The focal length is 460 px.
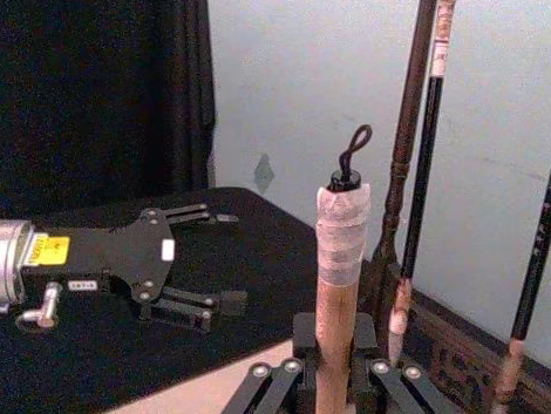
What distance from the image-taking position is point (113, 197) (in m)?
0.924

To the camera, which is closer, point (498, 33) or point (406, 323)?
point (406, 323)

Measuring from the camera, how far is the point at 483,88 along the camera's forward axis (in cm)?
43.3

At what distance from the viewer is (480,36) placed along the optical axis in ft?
1.393

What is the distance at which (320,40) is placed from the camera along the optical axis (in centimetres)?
63.0

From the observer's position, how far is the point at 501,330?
0.462 metres

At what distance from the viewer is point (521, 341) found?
24.5 cm

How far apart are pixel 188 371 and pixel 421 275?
0.941 ft

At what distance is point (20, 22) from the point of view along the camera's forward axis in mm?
760

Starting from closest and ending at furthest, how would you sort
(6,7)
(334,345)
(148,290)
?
(334,345) < (148,290) < (6,7)

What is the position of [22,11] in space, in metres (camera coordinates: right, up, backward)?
(-0.408, 0.318, -0.757)

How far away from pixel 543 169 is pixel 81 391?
44.2 centimetres

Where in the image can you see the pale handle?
[337,262]

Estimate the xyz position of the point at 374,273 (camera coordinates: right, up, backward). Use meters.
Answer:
(0.074, -0.050, -0.344)

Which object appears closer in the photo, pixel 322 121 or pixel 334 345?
pixel 334 345

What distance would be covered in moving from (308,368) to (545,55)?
37.1 centimetres

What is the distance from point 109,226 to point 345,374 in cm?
63.0

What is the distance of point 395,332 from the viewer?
32.3 centimetres
